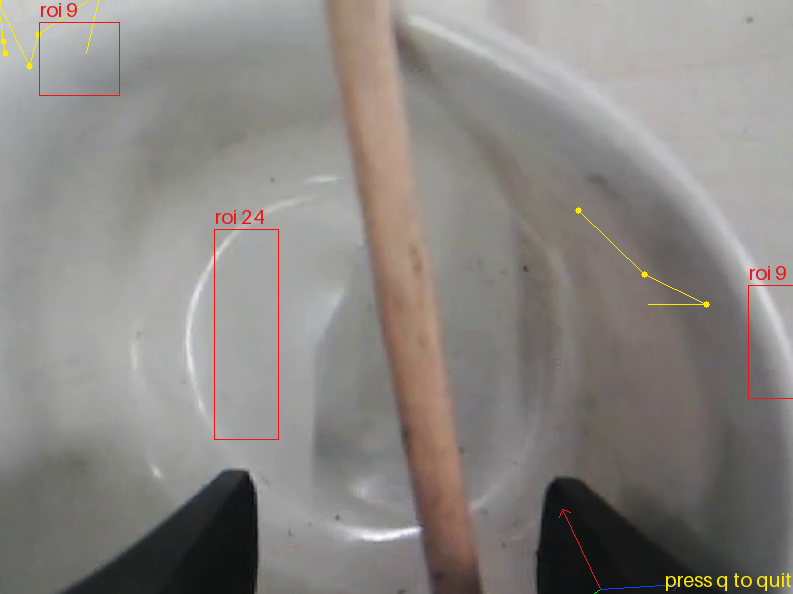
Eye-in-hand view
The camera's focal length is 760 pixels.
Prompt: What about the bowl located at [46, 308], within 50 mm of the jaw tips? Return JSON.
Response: {"value": false}

